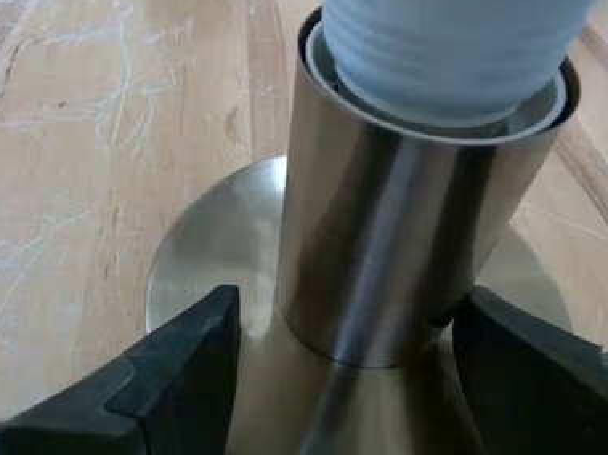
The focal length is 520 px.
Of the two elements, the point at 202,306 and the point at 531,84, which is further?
the point at 202,306

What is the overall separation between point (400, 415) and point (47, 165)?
11.6 cm

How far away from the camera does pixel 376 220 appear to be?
80 millimetres

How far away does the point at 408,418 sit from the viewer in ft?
0.350

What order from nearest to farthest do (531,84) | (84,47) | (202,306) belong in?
(531,84)
(202,306)
(84,47)

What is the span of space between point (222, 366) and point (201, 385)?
11 mm

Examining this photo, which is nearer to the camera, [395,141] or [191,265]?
[395,141]

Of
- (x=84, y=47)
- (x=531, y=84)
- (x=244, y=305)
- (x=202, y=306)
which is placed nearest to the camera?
(x=531, y=84)

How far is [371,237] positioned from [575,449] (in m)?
0.040

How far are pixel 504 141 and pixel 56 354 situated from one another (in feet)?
0.325

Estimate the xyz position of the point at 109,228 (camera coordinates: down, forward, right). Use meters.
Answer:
(0.000, 0.137, -0.051)

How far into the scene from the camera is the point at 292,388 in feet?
0.358

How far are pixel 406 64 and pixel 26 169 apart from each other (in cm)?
12.1

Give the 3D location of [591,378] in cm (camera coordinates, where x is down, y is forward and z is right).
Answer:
(1.9, 6.7, 3.7)

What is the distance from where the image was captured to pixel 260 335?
0.117m

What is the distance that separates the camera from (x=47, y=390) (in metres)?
0.107

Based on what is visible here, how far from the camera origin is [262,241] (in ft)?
0.443

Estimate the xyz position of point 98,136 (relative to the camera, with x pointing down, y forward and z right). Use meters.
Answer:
(-0.027, 0.158, -0.062)

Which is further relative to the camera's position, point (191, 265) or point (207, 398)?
point (191, 265)

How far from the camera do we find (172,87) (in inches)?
7.00

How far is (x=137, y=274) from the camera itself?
128 millimetres

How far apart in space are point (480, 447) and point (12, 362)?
0.329 ft

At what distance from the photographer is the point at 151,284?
4.89 inches
